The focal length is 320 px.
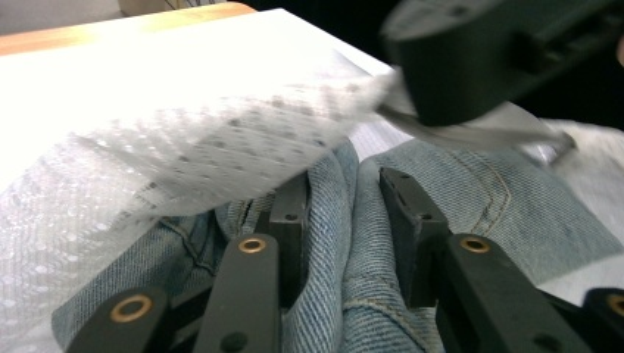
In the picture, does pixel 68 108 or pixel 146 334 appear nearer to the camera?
pixel 146 334

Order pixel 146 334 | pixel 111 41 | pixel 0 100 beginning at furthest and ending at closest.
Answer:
pixel 111 41 → pixel 0 100 → pixel 146 334

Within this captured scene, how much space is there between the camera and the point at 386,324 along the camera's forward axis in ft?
0.243

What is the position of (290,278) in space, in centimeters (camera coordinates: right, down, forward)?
(-0.5, 2.4, 7.6)

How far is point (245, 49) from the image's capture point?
14.38 inches

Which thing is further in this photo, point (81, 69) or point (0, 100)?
point (81, 69)

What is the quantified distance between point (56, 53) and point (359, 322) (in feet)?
1.213

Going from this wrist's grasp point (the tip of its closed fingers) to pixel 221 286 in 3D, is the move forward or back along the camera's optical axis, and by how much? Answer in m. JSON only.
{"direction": "back", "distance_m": 0.055}

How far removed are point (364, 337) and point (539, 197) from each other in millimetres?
84

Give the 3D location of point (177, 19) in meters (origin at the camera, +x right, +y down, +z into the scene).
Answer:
(-0.182, -0.211, 0.426)

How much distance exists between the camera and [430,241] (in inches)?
2.92

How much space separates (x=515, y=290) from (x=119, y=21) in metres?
0.499

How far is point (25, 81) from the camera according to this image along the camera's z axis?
0.264m

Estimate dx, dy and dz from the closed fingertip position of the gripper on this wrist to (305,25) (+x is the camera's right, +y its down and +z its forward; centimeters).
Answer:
(-1.9, -21.7, 32.9)

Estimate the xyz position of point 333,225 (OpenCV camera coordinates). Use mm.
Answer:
(5, 12, 81)

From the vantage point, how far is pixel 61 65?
0.288m

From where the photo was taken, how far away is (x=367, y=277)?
0.081 m

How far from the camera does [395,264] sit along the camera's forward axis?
0.085 metres

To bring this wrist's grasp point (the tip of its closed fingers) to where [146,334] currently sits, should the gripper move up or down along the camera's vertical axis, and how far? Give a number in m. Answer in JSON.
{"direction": "down", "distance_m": 0.018}

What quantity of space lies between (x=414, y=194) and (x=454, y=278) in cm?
2.7

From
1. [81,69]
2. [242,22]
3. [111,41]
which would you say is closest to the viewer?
[81,69]

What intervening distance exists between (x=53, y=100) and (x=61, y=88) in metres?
0.018

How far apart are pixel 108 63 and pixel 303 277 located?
324 mm

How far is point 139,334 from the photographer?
5.1 cm

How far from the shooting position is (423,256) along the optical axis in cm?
7.5

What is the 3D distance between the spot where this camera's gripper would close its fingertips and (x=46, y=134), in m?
0.234

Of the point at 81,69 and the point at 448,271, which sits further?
the point at 81,69
